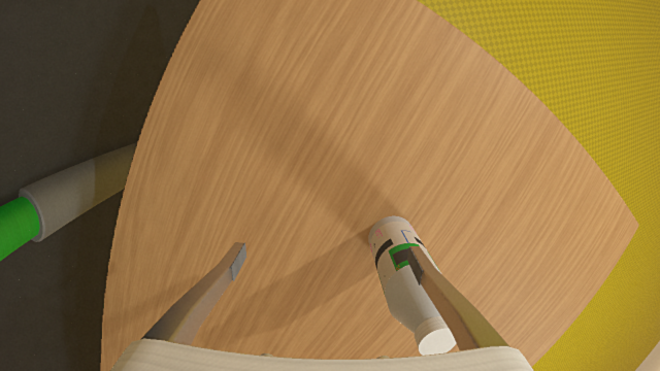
Only counting the approach direction, the bottle is forward of the fingertip plane by 30mm.
From the end effector fingertips to the point at <354, 225> it is 162mm.
The point at <340, 121> is at a depth of 309mm.
For the fingers to line up with the bottle, the hand should shift 60mm to the right.
Lining my fingers up with the point at <340, 121> takes a sideways move of 13mm to the right.
In the pointing direction, the distance still to close between the jaws and the point at <401, 115> is 149mm.
In the wrist camera frame, the gripper points at the bottle by going down.
